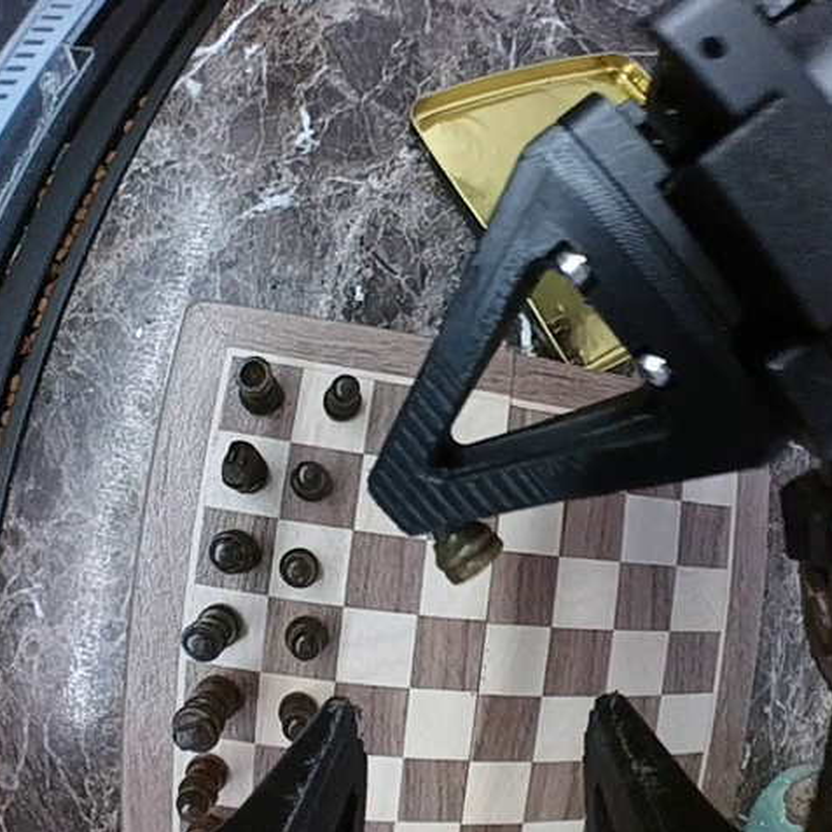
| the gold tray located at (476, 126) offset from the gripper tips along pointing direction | 28.6 cm |
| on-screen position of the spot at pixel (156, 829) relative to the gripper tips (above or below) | below |
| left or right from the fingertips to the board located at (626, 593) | right |
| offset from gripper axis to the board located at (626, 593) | 6.7 cm right, 9.1 cm down |
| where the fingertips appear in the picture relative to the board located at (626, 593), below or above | below |
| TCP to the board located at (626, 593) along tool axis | 13.4 cm |
